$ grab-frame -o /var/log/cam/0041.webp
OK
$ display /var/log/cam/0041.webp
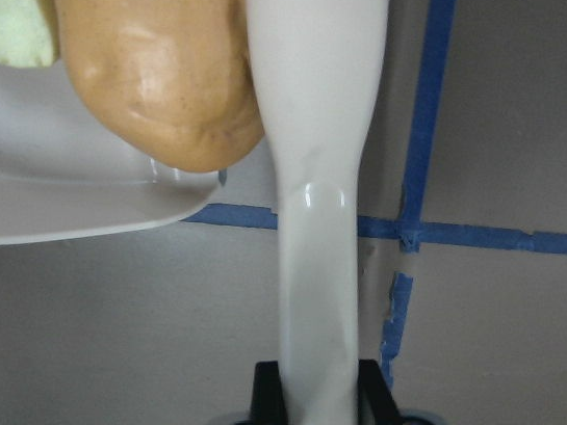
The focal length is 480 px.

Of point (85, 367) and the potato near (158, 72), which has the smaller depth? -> The potato near (158, 72).
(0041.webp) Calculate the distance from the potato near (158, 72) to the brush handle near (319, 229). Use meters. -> About 0.067 m.
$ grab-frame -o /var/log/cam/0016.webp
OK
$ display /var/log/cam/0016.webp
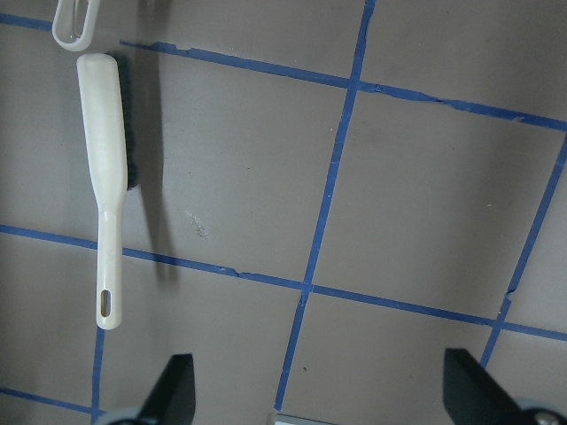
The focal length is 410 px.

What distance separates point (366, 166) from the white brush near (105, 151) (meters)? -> About 0.273 m.
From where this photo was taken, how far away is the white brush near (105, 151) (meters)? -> About 0.408 m.
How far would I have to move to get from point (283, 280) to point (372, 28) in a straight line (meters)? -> About 0.295 m.
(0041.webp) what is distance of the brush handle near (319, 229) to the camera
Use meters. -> About 0.132 m.
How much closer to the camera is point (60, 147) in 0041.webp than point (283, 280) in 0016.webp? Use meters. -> 0.253 m.
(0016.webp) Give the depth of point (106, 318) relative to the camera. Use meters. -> About 0.441 m.
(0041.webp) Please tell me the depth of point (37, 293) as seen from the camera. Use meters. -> About 0.252 m.
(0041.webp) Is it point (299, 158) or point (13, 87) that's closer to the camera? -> Point (299, 158).
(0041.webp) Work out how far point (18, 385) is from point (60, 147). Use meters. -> About 0.139 m.
